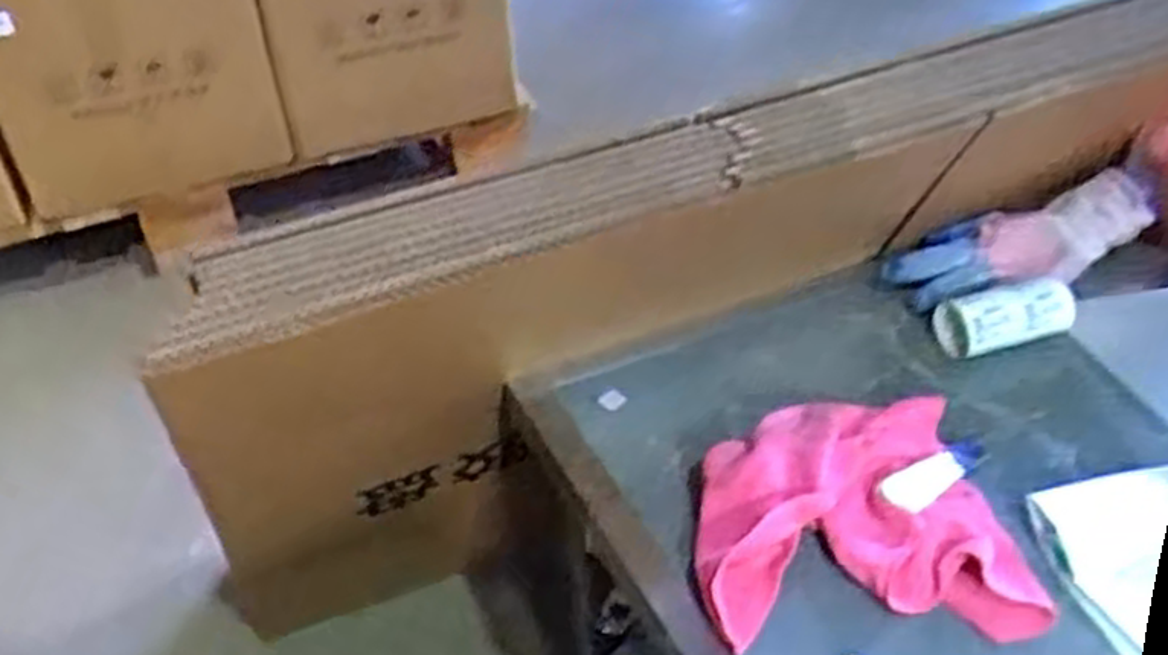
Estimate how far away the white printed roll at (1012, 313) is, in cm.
86.2
